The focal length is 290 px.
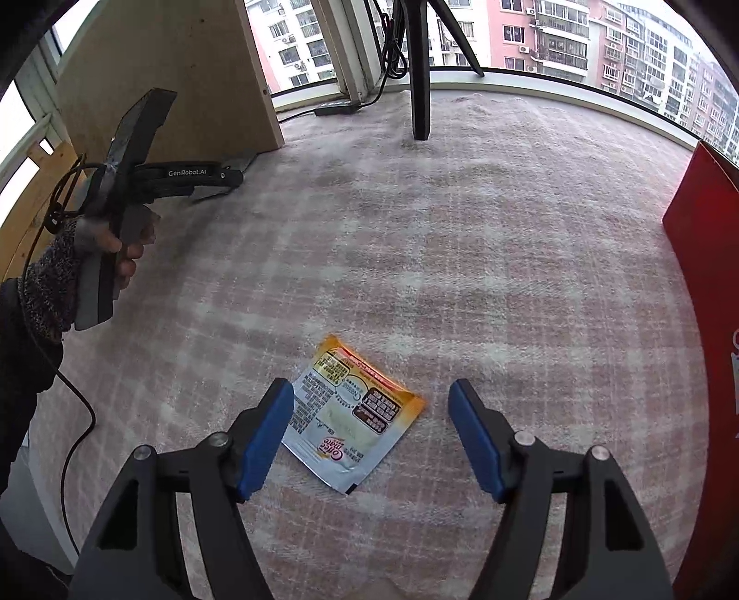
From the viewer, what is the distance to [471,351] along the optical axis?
130mm

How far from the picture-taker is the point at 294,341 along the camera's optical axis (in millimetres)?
153

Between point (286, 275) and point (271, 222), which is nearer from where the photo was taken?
point (286, 275)

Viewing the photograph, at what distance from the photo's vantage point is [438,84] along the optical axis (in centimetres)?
28.0

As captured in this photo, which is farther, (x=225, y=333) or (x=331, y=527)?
(x=225, y=333)

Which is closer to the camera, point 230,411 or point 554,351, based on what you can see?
point 554,351

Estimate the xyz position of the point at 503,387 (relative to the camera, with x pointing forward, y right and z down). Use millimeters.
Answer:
(118, 61, 37)

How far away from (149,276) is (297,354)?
0.697 feet

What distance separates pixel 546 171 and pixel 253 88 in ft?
0.99

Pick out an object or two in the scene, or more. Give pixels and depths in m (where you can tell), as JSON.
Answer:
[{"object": "black tripod leg", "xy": [418, 69], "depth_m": 0.184}, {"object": "yellow sachet", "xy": [356, 416], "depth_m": 0.124}, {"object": "red container", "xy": [707, 323]}]

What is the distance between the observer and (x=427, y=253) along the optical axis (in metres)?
0.16

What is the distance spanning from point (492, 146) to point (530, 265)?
5.35 inches

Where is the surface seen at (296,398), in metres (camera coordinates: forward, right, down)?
(0.132, -0.036, 0.045)

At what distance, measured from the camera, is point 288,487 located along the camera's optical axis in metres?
0.12

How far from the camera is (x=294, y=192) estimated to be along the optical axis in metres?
0.22

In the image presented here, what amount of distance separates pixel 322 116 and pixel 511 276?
318 millimetres

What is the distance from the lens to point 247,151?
0.29 metres

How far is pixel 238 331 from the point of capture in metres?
0.17
